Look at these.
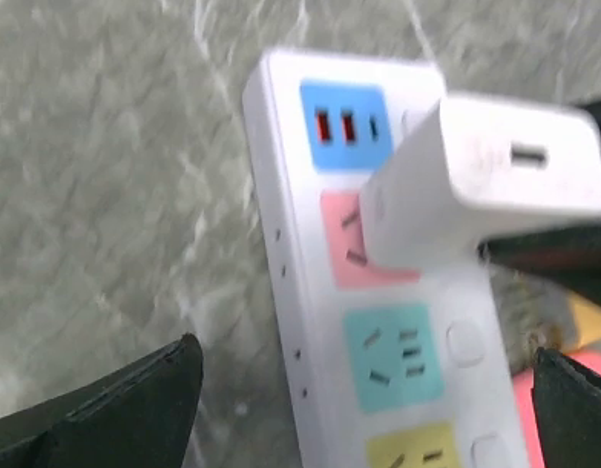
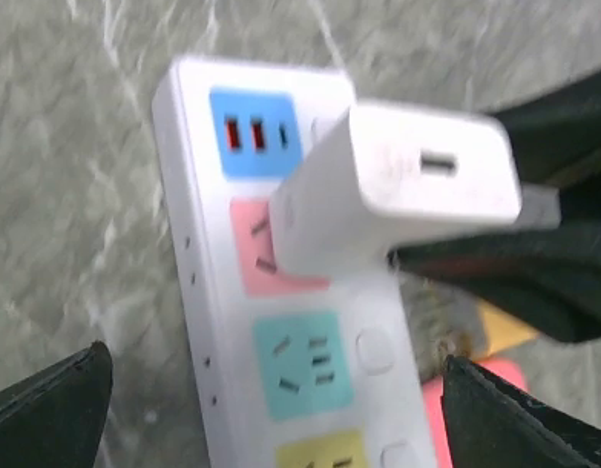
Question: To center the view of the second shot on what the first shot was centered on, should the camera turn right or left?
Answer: left

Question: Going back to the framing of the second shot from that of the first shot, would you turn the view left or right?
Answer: right

